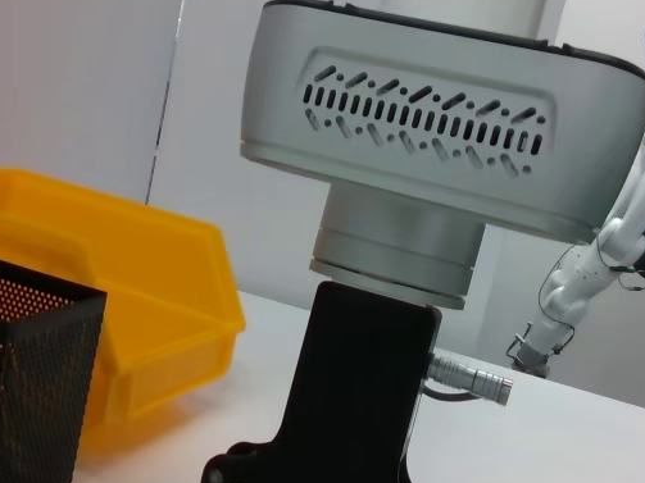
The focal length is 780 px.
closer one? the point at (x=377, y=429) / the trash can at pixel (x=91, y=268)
The point at (x=377, y=429).

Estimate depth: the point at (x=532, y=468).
556 millimeters.

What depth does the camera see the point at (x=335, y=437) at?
247 millimeters.

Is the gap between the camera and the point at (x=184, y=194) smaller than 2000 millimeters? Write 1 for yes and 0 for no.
1

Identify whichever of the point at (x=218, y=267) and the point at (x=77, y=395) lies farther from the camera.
The point at (x=218, y=267).

